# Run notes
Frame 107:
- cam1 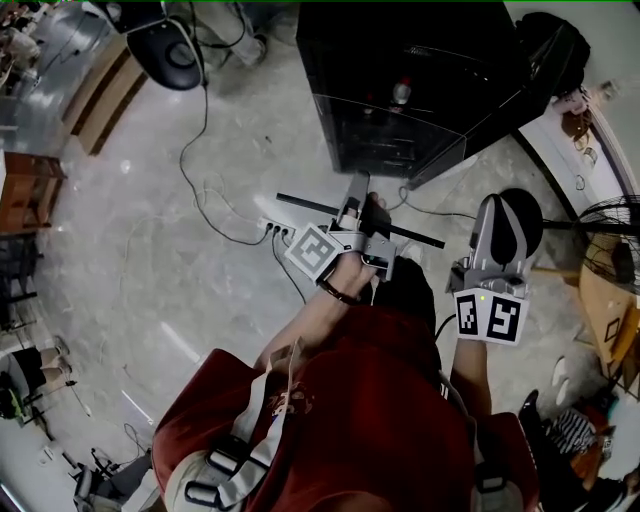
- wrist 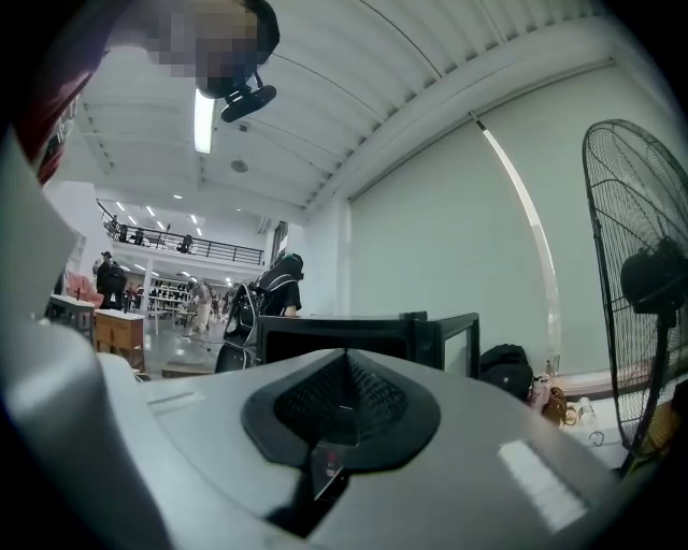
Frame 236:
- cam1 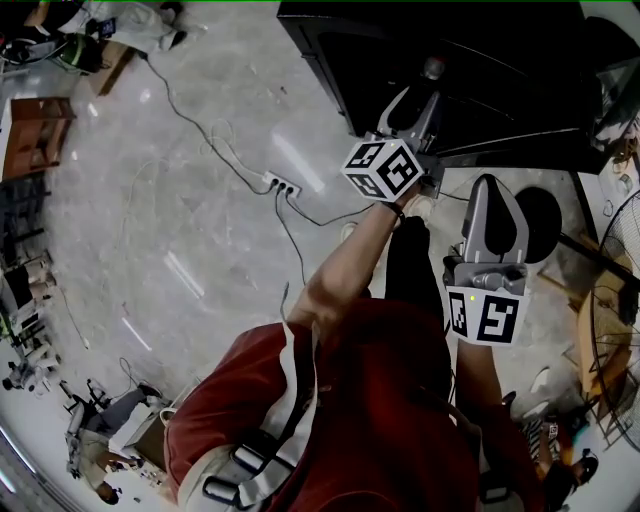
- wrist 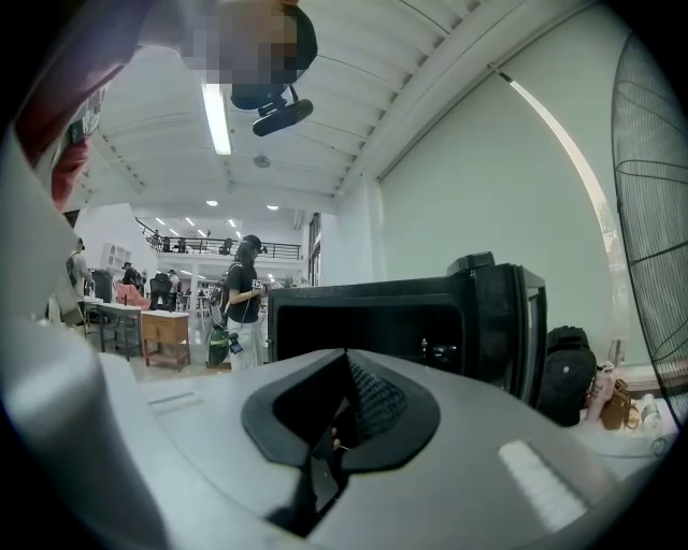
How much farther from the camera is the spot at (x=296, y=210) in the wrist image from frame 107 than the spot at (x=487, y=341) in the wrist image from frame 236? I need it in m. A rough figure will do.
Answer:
2.8 metres.
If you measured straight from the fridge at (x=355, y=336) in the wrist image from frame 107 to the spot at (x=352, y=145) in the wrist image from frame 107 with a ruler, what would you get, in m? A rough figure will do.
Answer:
2.1 metres.
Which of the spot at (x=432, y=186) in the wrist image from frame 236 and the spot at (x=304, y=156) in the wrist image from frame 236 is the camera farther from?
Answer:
The spot at (x=304, y=156) in the wrist image from frame 236.
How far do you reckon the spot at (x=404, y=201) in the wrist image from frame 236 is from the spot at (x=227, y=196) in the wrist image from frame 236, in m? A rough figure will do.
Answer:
2.7 metres.
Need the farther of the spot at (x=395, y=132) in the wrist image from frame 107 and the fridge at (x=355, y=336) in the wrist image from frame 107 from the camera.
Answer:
The spot at (x=395, y=132) in the wrist image from frame 107.
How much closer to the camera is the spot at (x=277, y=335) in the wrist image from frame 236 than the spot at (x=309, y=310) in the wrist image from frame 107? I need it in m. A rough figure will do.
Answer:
2.0 metres.
